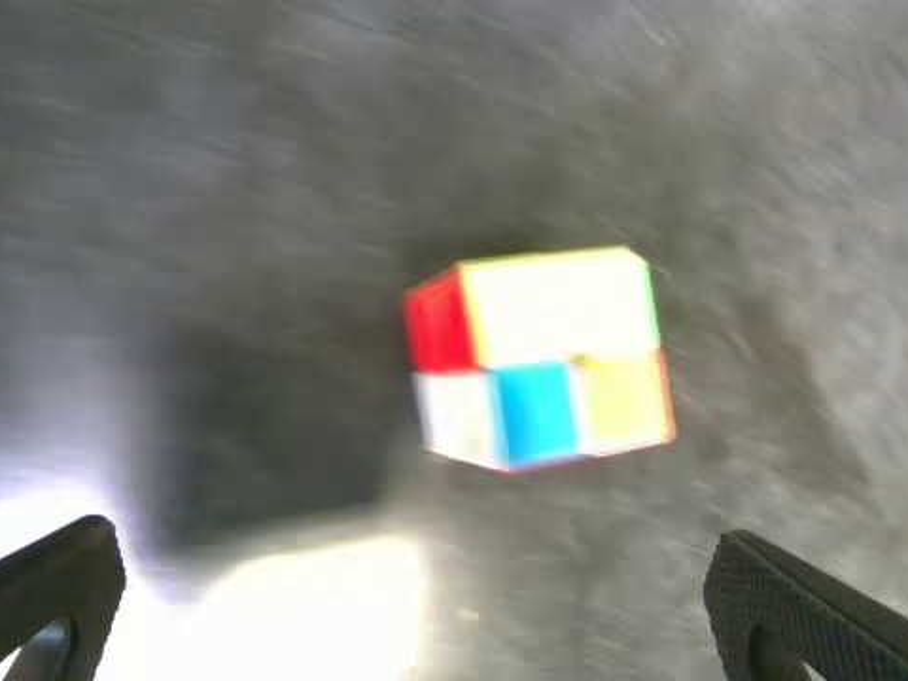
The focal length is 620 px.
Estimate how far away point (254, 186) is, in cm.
19.0
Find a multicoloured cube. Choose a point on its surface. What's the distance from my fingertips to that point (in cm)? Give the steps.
Where the fingertips would meet: at (416, 536), depth ≈ 9.9 cm
Multicoloured cube: at (538, 360), depth ≈ 15.6 cm
Ahead = object depth − fingertip depth = 15.6 − 9.9 = 5.7 cm
Right of the fingertips ≈ 3.1 cm
Down from the fingertips ≈ -2.7 cm
Distance = √(ahead² + right² + down²) = √(5.7² + 3.1² + (-2.7)²) = 7.0 cm
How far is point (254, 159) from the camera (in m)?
0.19
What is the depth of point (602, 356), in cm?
16.2
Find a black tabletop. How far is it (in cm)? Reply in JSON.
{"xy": [97, 226], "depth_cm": 17.6}
